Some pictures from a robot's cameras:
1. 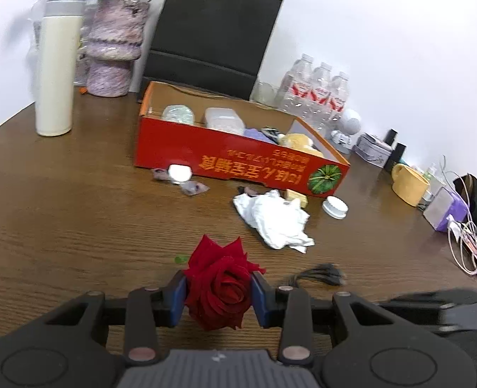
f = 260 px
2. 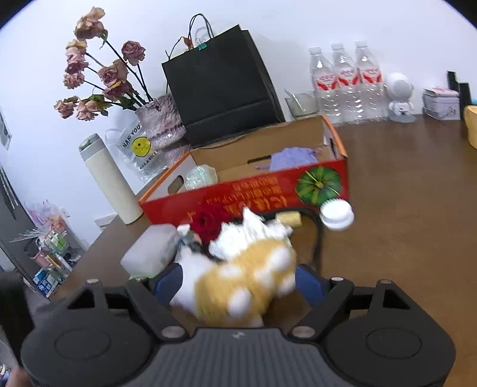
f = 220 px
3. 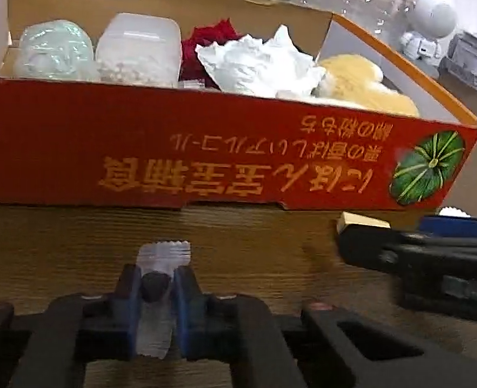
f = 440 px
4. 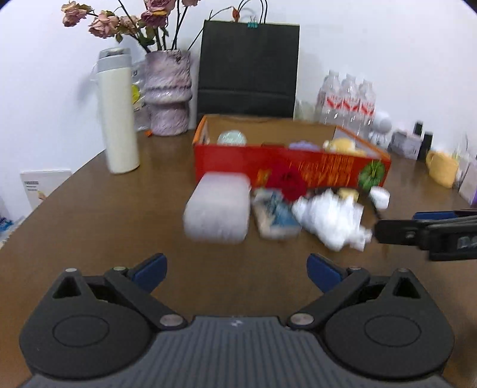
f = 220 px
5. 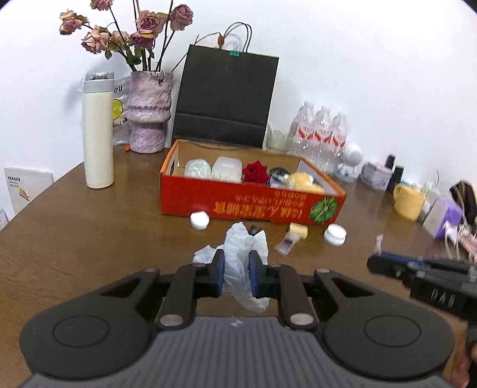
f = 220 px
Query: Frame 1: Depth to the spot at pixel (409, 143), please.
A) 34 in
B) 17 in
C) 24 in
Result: A)
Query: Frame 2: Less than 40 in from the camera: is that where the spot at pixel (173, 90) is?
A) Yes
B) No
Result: A)
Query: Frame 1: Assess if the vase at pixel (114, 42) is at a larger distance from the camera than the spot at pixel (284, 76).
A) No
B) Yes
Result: A)
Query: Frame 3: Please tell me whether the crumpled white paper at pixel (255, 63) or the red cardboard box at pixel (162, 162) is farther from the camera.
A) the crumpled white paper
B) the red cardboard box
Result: A)
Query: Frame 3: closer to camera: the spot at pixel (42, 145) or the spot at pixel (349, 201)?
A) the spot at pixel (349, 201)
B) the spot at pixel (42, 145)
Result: B)
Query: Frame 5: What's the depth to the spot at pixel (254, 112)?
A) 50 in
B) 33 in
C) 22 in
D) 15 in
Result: C)
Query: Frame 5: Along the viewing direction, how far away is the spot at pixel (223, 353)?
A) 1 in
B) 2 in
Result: B)
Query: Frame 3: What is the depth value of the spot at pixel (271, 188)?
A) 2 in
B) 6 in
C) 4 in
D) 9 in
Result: D)
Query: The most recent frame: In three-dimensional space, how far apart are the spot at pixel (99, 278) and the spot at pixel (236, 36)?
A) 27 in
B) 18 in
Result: A)
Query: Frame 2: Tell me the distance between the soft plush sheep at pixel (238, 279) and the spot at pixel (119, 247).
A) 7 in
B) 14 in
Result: B)
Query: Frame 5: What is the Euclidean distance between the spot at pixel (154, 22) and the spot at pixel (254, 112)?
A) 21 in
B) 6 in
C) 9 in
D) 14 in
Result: D)
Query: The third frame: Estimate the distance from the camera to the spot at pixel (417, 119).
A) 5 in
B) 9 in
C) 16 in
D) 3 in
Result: B)
